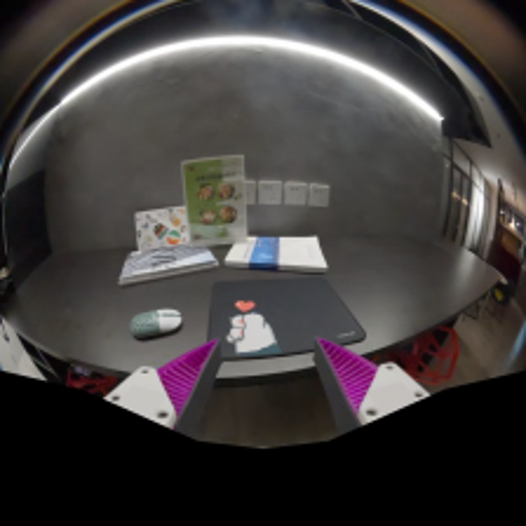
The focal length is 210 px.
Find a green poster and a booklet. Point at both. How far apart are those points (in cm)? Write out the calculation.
Green poster: at (214, 186), depth ~ 64.1 cm
Booklet: at (301, 254), depth ~ 63.7 cm
Difference in the image plane ~ 36.3 cm
Depth difference = 64.1 - 63.7 = 0.4 cm
Distance = sqrt(difference in the image plane**2 + depth difference**2) = sqrt(36.3**2 + 0.4**2) = 36.3 cm
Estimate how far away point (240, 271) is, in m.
0.577
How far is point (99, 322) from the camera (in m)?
0.320
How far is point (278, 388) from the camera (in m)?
1.230
